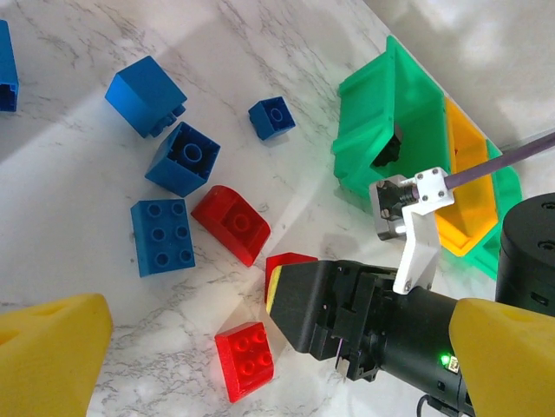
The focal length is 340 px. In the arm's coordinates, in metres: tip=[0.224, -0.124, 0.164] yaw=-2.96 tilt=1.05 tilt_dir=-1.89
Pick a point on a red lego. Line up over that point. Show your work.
Red lego: pixel (244, 349)
Spot straight below the gripper: (117, 319)
Error right in the image: about 0.077 m
Error up in the image: about -0.016 m
Image right, in the arm's axes = (cos(yaw), sin(yaw)) = (cos(-2.96), sin(-2.96)) = (-0.984, -0.181)
Image up, in the arm's axes = (-sin(yaw), cos(yaw)) = (0.181, -0.984)
Move = error right * image right + error up * image up = 0.077 * (-0.984, -0.181) + (-0.016) * (0.181, -0.984) = (-0.079, 0.002) m
Target = tip + move = (0.224, -0.124) + (-0.079, 0.002) = (0.145, -0.122) m
Distance to move = sqrt((-0.079)^2 + 0.002^2) = 0.079 m
Lined up already (within 0.02 m)? 0.079 >= 0.02, so no
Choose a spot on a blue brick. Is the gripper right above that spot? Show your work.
Blue brick: pixel (145, 95)
Spot straight below the gripper: (117, 319)
Error right in the image: about -0.016 m, ignoring height (the point only appears right of the landing spot because of the viewpoint)
Error up in the image: about 0.140 m
Image right, in the arm's axes = (cos(yaw), sin(yaw)) = (cos(-2.96), sin(-2.96)) = (-0.984, -0.181)
Image up, in the arm's axes = (-sin(yaw), cos(yaw)) = (0.181, -0.984)
Move = error right * image right + error up * image up = -0.016 * (-0.984, -0.181) + 0.140 * (0.181, -0.984) = (0.041, -0.135) m
Target = tip + move = (0.224, -0.124) + (0.041, -0.135) = (0.265, -0.259) m
Distance to move = sqrt(0.041^2 + (-0.135)^2) = 0.141 m
Lined up (within 0.02 m)? 0.141 >= 0.02, so no
